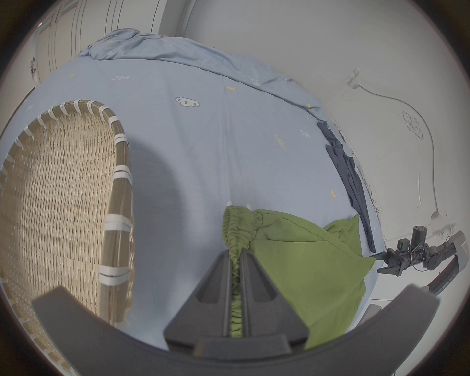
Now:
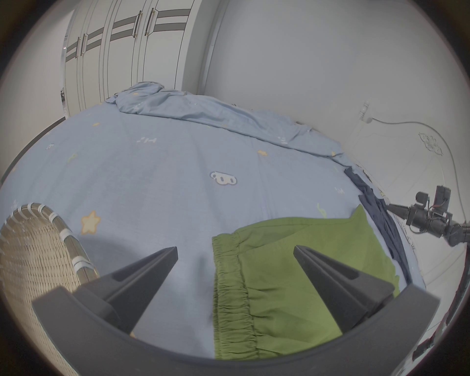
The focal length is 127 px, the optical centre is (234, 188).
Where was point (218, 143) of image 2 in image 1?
[187, 78]
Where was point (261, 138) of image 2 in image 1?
[233, 78]
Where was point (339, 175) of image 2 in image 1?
[310, 124]
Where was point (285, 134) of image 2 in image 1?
[259, 77]
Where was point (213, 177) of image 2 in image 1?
[178, 101]
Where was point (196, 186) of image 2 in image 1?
[162, 106]
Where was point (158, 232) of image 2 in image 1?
[127, 136]
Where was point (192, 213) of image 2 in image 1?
[156, 123]
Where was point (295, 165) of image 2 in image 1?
[263, 103]
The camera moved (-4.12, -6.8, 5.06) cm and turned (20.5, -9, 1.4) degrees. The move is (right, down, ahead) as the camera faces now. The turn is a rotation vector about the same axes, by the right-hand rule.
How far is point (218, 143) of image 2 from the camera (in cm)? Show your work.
Match in image 1: (187, 78)
Lens distortion: too large to triangulate
Depth ≈ 33.7 cm
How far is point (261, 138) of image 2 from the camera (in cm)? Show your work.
Match in image 1: (233, 78)
Lens distortion: too large to triangulate
Depth ≈ 45.5 cm
